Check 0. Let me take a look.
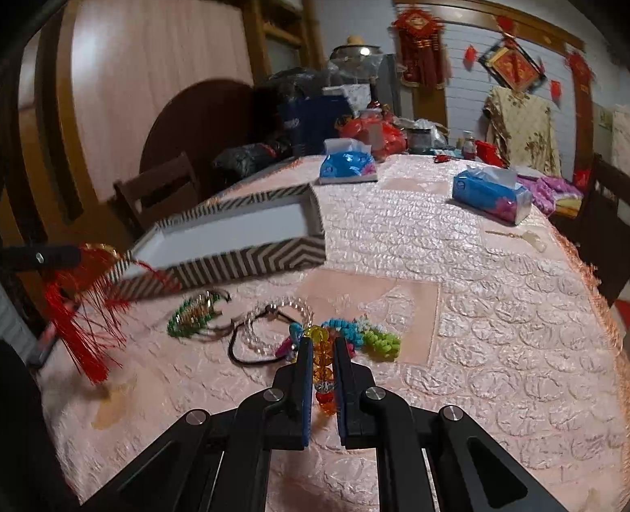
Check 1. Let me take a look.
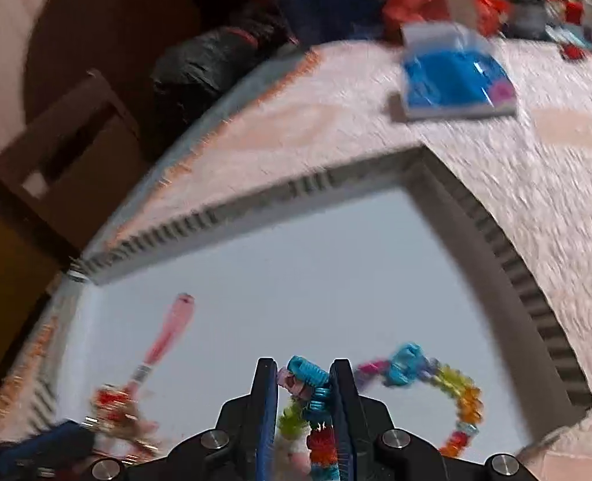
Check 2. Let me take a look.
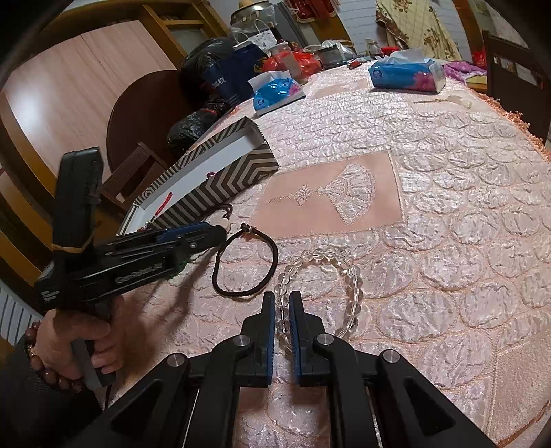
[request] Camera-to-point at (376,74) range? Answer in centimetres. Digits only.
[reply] 26.6
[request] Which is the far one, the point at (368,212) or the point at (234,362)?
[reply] point at (368,212)
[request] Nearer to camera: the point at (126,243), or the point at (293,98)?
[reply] point at (126,243)
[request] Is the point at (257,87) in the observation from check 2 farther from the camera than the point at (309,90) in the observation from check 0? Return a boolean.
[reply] False
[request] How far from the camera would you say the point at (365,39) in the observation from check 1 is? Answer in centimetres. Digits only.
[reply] 66.6
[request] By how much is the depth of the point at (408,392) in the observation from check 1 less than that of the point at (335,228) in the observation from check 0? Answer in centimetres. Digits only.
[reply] 18.5
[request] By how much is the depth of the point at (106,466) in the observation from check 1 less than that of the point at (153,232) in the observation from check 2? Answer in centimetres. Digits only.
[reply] 13.2
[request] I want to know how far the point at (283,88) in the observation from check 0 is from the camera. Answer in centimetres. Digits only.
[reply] 118.9
